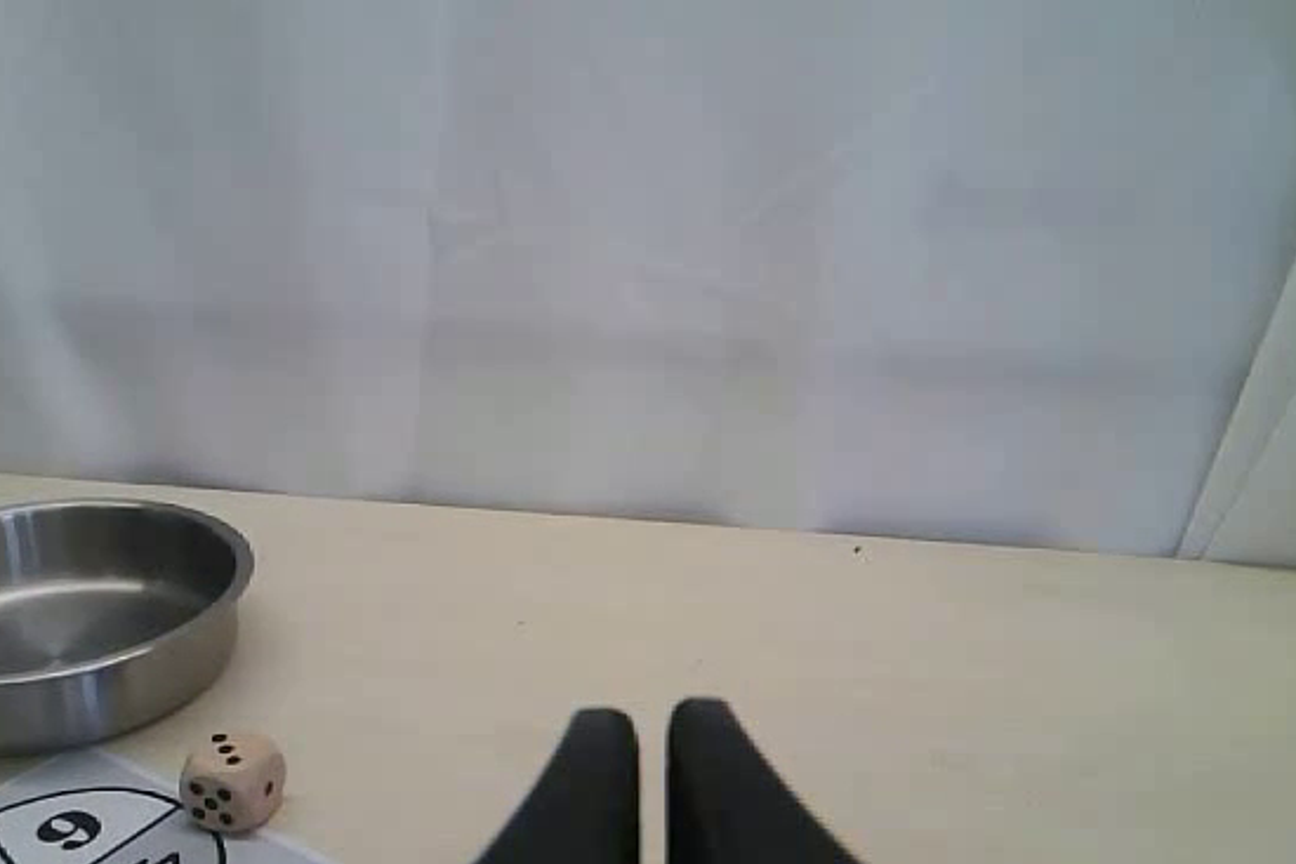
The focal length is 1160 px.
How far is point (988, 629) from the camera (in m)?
0.618
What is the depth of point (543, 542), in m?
0.692
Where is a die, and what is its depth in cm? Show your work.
Position in the image: (234, 775)
Endpoints: (180, 782), (283, 782)
Size in the image = 283 - 180 = 103 px
Physical size: about 3.7 cm
Depth = focal length * physical size / size in the image = 1160 * 3.7 / 103 = 41.7 cm
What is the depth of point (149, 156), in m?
0.657
